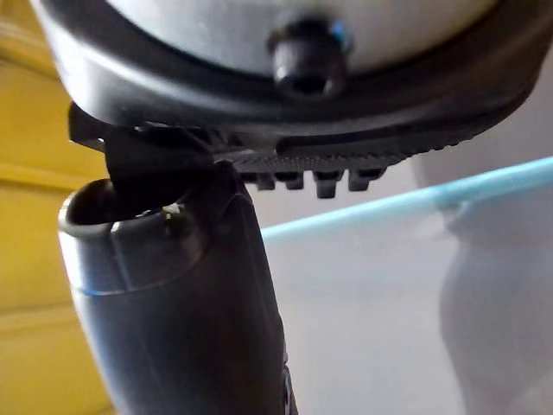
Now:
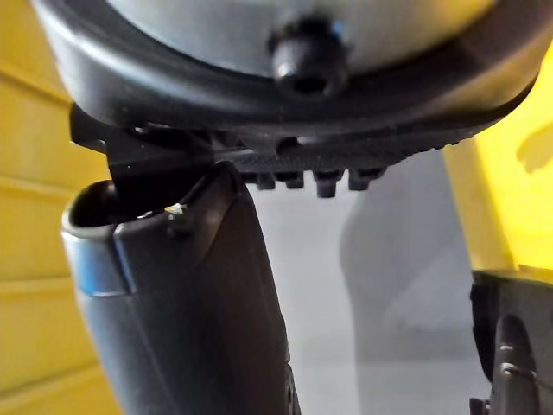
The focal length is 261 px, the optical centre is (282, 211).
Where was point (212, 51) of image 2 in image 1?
moved
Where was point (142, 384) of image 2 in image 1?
moved
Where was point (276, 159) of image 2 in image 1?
on the gripper
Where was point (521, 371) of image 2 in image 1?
out of view
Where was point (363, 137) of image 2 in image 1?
on the gripper
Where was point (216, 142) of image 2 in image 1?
on the gripper
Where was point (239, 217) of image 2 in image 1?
on the gripper
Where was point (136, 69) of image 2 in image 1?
moved
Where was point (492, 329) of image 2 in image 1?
out of view
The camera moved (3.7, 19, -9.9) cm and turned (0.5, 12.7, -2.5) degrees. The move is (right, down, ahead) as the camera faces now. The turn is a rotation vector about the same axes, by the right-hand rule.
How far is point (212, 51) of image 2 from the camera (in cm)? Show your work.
Same point in image 1: it moved, so can't triangulate
Depth by eye ≈ 5.1 cm
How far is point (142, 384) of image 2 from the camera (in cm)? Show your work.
Same point in image 1: it moved, so can't triangulate
Depth by eye ≈ 6.3 cm
